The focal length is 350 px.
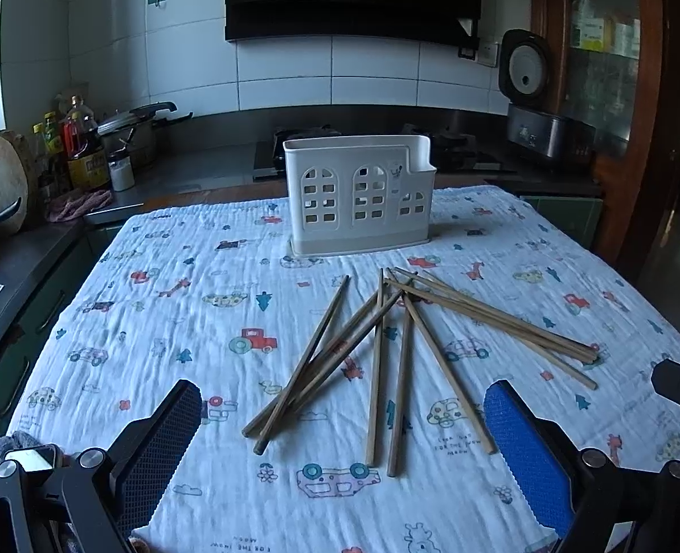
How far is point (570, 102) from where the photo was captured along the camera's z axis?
3.509ft

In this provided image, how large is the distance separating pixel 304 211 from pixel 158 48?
104.5 cm

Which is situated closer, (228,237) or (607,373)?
(607,373)

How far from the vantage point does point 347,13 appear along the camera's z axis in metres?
0.938

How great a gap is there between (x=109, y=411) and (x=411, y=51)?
4.456 ft

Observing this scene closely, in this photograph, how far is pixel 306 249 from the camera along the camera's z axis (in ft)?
1.504

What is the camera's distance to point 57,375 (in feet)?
0.864

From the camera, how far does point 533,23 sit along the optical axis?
40.65 inches

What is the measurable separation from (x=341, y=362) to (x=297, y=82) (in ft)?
3.661

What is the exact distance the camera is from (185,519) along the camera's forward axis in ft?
0.575

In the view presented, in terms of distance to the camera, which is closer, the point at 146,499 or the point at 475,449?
the point at 146,499

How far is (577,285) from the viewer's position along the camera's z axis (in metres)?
0.399

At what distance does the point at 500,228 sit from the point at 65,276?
0.873 m

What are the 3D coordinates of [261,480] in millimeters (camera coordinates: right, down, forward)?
(-54, 139, 208)

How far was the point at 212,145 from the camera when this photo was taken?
3.701 ft

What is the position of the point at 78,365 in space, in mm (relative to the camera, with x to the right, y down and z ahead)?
(-271, 89, 280)

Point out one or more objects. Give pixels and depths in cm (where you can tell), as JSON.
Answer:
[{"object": "white slotted utensil holder", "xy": [360, 202], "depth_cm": 43.3}, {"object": "rice cooker", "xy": [539, 110]}, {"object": "cartoon-printed cloth", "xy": [169, 316], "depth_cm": 35.4}, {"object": "lidded pot", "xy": [135, 127]}]
